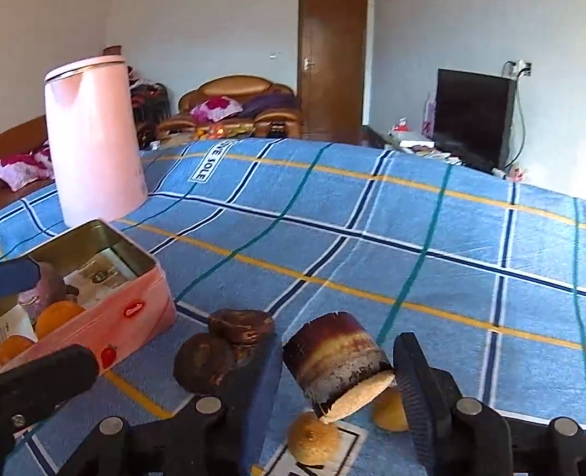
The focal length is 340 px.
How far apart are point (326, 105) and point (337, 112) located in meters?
0.178

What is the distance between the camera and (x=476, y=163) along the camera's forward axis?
145.7cm

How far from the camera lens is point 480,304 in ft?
0.755

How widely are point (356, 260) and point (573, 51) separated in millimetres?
1407

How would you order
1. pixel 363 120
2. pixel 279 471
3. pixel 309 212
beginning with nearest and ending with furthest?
pixel 279 471 < pixel 309 212 < pixel 363 120

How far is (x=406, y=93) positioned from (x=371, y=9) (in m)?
1.745

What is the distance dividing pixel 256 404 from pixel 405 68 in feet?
10.939

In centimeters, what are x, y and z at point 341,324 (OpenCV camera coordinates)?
(1.7, 3.1, 11.5)

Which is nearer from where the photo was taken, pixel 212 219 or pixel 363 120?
pixel 212 219

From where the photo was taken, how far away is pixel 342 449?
5.68 inches

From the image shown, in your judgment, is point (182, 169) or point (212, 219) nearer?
point (212, 219)

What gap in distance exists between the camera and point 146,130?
3.257 m

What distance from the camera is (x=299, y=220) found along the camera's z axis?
355mm

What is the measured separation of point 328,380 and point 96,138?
0.403 metres

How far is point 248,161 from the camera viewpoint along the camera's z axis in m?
0.435

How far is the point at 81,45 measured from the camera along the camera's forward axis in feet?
9.730

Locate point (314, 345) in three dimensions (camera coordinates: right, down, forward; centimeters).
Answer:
(0.7, 3.6, 11.0)

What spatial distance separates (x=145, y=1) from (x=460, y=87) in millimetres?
4013

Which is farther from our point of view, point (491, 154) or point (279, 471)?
point (491, 154)

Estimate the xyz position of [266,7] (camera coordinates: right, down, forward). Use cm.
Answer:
(-42.5, -285.2, 345.5)

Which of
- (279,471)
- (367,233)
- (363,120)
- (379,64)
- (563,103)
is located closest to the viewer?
(279,471)

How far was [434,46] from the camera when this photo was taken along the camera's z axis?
212.9 centimetres
